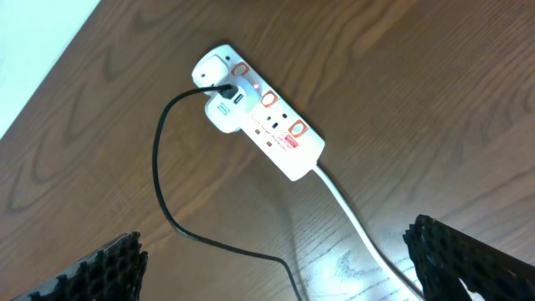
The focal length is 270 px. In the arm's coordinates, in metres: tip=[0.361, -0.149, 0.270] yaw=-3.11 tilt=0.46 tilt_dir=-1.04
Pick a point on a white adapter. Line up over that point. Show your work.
White adapter: at (255, 111)
Going straight down, the gripper lands at: (313, 171)
Offset right in the picture ≈ -0.075 m
Offset up in the picture ≈ 0.077 m
Picture right, in the arm's axes = (cos(yaw), sin(yaw)) = (cos(-3.11), sin(-3.11)) = (-1.000, -0.032)
Picture up, in the arm's axes = (-sin(yaw), cos(yaw)) = (0.032, -1.000)
Move = offset right × picture right + offset up × picture up = -0.075 × (-1.000, -0.032) + 0.077 × (0.032, -1.000) = (0.077, -0.075) m
Target = tip + move = (0.361, -0.149) + (0.077, -0.075) = (0.438, -0.224) m
Length of the move = √(0.077² + (-0.075)²) = 0.107 m
Lined up already (within 0.02 m)? 0.107 ≥ 0.02, so no
